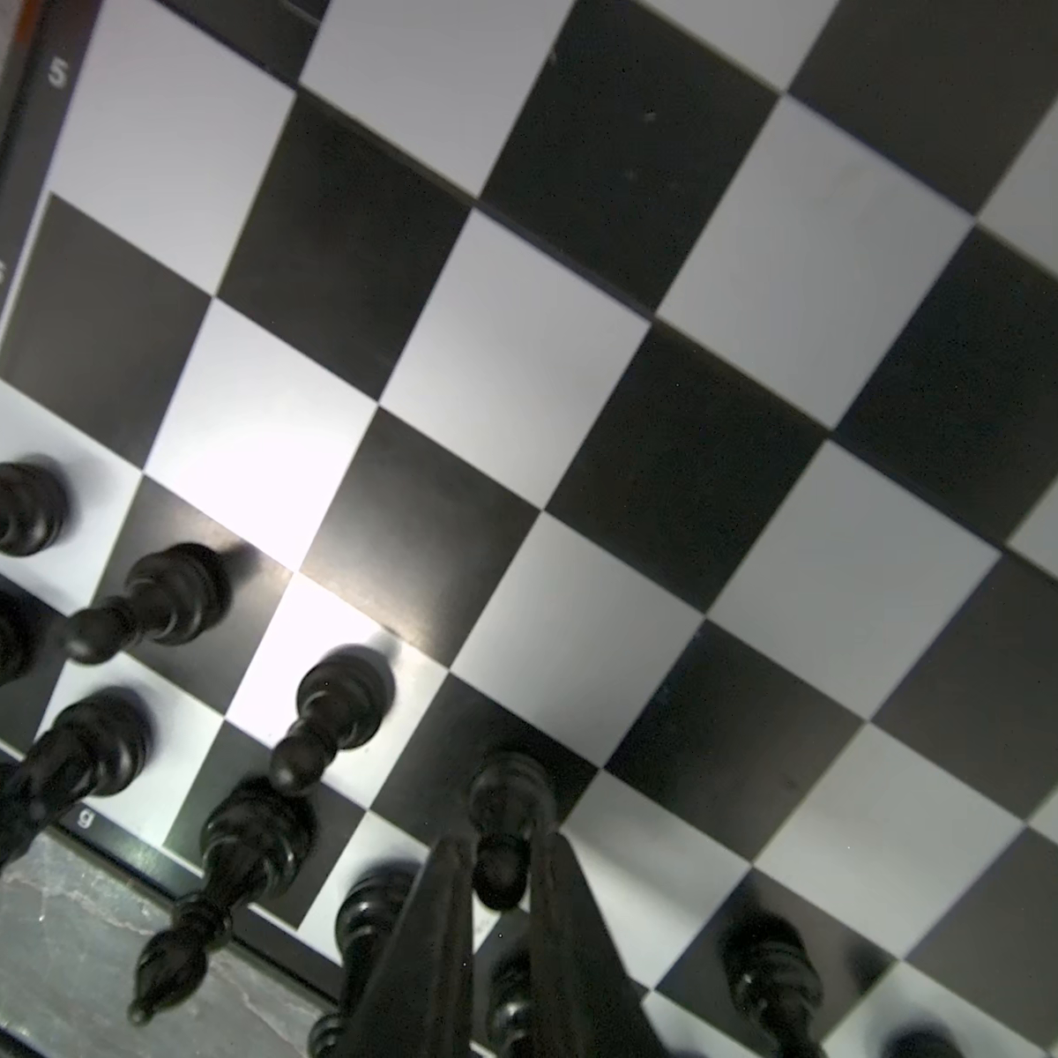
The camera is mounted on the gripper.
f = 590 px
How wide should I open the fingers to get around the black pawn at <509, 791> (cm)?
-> 1.2 cm
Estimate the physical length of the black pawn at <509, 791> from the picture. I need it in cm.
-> 2.3 cm
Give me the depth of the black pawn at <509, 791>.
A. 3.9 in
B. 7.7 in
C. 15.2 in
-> A
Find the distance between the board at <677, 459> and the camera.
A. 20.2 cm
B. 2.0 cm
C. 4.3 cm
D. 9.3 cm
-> D
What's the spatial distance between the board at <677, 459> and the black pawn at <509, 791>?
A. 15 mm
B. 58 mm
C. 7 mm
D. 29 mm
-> B
